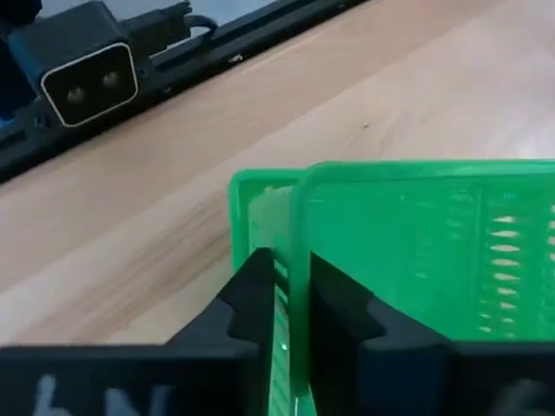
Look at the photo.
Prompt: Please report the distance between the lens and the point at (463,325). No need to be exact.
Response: 17 cm

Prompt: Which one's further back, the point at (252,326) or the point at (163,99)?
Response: the point at (163,99)

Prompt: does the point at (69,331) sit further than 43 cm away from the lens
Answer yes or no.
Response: no

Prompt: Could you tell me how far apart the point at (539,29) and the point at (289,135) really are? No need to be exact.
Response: 24 cm

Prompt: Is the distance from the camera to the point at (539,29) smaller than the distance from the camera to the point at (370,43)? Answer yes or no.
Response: no

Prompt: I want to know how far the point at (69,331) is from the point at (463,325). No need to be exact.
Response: 18 cm

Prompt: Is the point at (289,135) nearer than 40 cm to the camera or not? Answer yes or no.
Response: yes

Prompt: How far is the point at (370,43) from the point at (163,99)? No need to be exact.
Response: 15 cm

